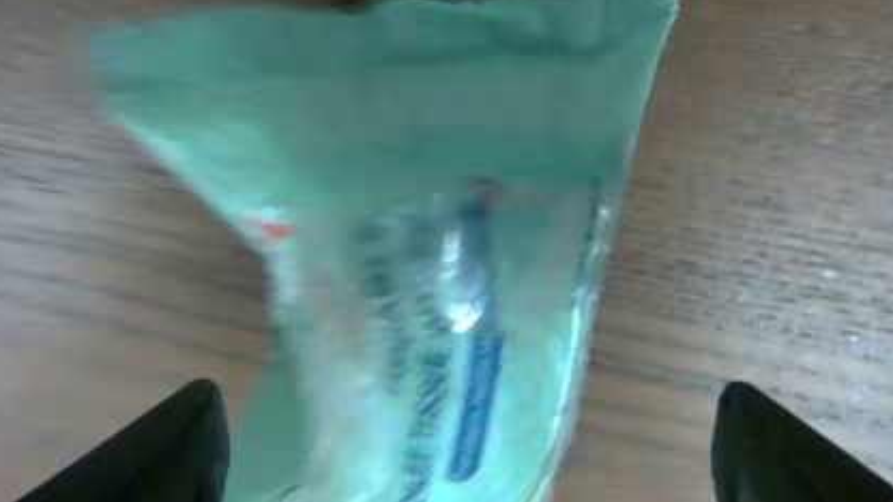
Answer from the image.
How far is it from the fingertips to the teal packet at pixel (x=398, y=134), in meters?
~0.040 meters
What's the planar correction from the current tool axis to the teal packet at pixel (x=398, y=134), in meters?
0.009 meters left, then 0.036 meters up
